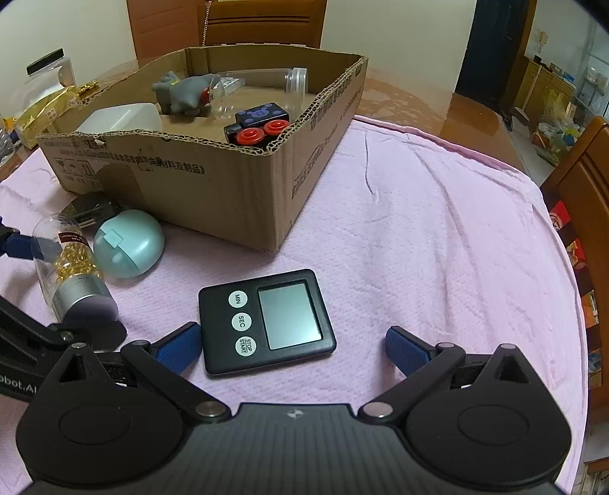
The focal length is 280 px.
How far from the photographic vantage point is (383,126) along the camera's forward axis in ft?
0.928

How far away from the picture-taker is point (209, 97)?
0.243 meters

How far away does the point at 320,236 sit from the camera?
0.623ft

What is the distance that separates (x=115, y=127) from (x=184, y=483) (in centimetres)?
25.0

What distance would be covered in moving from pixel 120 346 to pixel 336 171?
0.208 metres

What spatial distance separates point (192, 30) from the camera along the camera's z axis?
140.8 cm

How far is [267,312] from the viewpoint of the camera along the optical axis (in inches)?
5.90

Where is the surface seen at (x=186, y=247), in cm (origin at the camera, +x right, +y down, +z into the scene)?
(-7.4, -0.9, 18.1)

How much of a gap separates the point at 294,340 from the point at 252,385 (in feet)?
0.105

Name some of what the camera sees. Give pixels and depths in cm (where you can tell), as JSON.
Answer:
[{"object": "gold packet", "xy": [46, 109]}, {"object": "black digital timer", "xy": [267, 322], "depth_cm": 14.7}]

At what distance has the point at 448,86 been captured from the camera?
1451 mm

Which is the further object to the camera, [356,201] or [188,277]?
[356,201]

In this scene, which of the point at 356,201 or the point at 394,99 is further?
the point at 394,99

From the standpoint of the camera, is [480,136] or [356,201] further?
[480,136]

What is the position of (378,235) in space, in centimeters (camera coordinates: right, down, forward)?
(5.7, -1.8, 18.9)

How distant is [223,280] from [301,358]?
67mm

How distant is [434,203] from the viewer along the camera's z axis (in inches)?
8.26

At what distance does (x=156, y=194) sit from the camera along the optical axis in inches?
6.38
